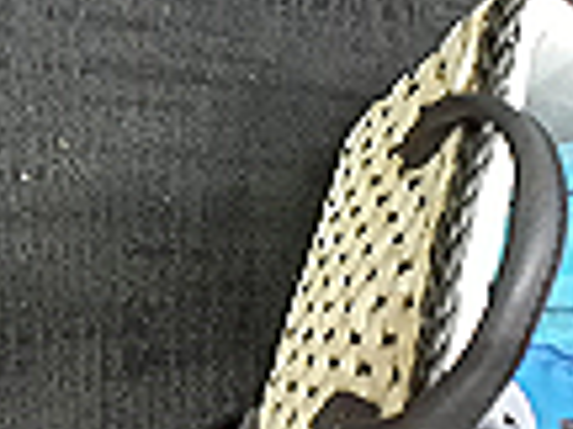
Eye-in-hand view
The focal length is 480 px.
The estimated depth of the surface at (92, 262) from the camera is 291 mm.
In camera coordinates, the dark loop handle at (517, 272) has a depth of 111 mm.
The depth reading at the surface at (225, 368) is 294 mm.
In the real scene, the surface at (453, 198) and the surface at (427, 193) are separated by 24 mm, point to point.
